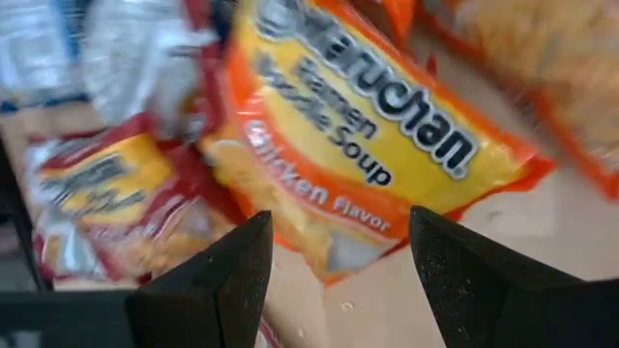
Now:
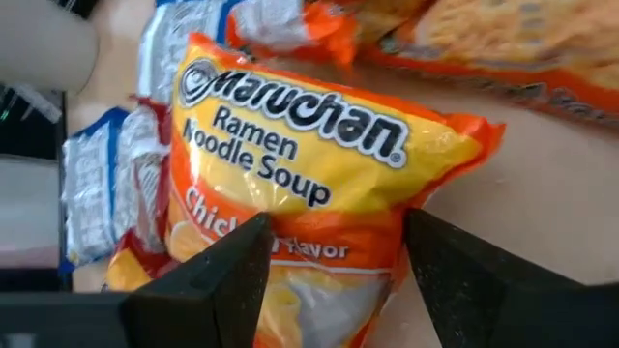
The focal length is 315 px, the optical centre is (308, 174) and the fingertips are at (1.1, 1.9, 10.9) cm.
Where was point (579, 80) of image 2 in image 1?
[546, 106]
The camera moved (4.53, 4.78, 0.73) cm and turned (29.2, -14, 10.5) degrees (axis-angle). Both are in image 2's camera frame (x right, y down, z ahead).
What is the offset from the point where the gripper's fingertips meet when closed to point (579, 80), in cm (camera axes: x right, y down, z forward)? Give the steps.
In image 1: (546, 106)
Lens distortion: small
With the camera's turn undone = (546, 106) rotated by (-29.2, 14, -10.5) degrees = (685, 212)
Shift in y = 212 - 80 = 132 px
Pixels from centre = 212 - 174 = 38 px
Depth = (focal length * move down - pixels from centre * move ahead) / shift = (315 * 4.78 - 38 * 0.73) / 132 = (1505.7 - 27.74) / 132 = 1477.96 / 132 = 11.2 cm
Right of the camera: about 9.8 cm
Down from the camera: about -3.4 cm
From the fingertips = (right, down, depth) - fingertips = (9.8, -3.4, 11.2) - (1.1, 1.9, 10.9) = (8.7, -5.3, 0.3) cm
Between the fingers? no
